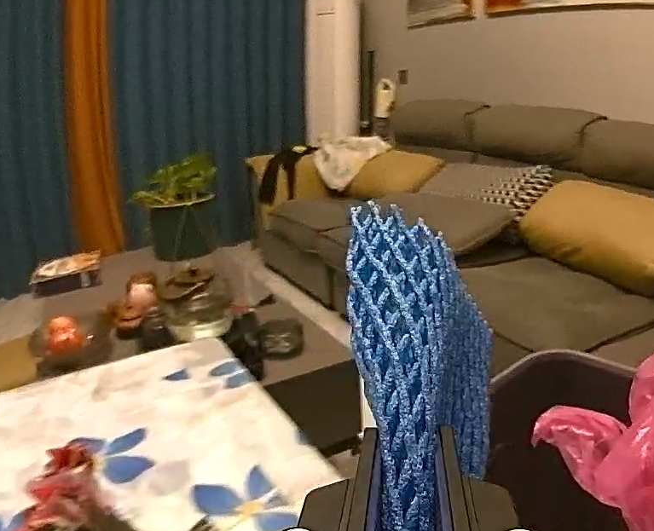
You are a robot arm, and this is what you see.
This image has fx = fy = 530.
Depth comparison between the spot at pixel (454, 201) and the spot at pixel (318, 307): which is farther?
the spot at pixel (318, 307)
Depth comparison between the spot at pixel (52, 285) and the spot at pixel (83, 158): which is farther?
the spot at pixel (83, 158)
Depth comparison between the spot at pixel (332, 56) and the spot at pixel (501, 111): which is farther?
the spot at pixel (332, 56)
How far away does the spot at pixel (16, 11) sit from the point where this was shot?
around 2.40 m
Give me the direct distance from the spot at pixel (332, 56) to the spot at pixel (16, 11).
around 2.02 m
